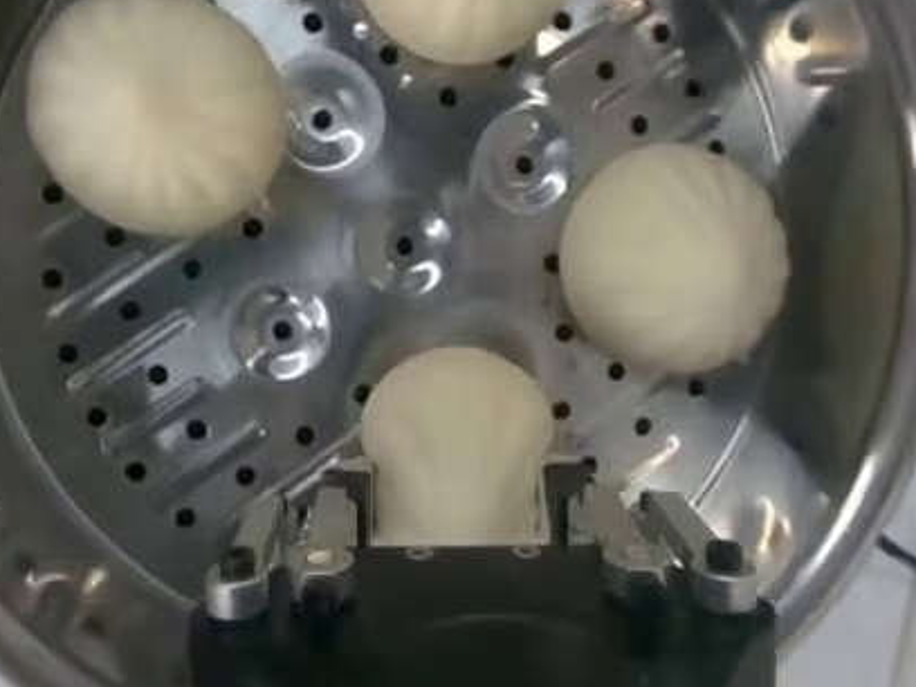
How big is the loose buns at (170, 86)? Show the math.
True size ≈ 7.0 cm
Endpoints: (92, 210), (220, 9)
Size in the image = sqrt((220 - 92)^2 + (210 - 9)^2) = 238 px
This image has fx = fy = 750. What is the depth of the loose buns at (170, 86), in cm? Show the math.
Distance = focal length * true size / size in the image = 750 * 7.0 / 238 = 22.1 cm
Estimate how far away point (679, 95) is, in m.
0.260
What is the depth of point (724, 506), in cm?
26.1
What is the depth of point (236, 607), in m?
0.140
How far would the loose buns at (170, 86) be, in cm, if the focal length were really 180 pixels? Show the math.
Distance = focal length * true size / size in the image = 180 * 7.0 / 238 = 5.3 cm
